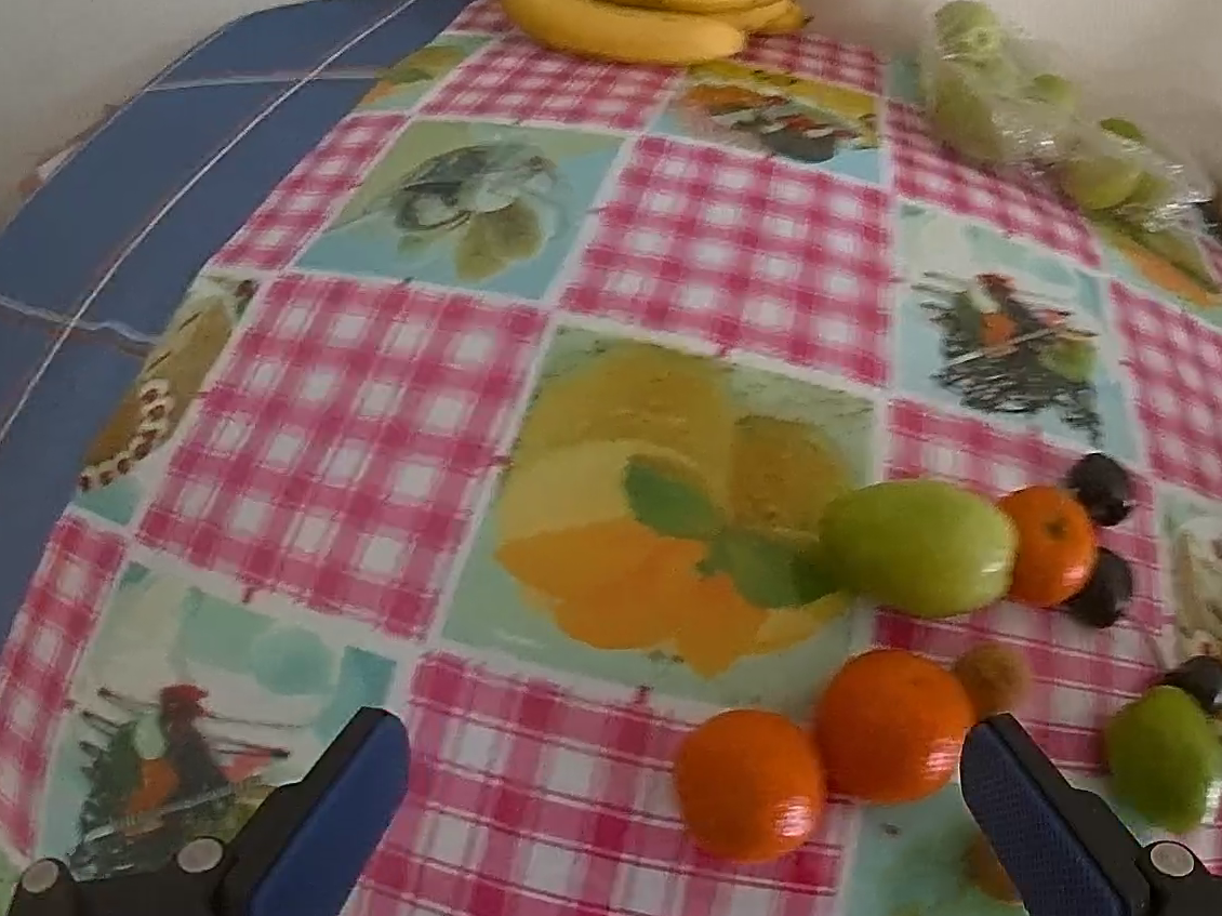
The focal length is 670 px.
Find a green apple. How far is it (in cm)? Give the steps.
Pixel: (924, 545)
Edge pixels: (894, 606), (941, 482)
Span in the image = √((941 − 894)² + (606 − 482)²) = 133 px
True span ≈ 3.5 cm
Distance = focal length × true span / span in the image = 670 × 3.5 / 133 = 17.6 cm
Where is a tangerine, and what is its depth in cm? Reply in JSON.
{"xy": [893, 716], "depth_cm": 14.2}
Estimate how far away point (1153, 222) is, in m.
0.281
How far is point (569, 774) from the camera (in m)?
0.158
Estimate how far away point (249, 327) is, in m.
0.209
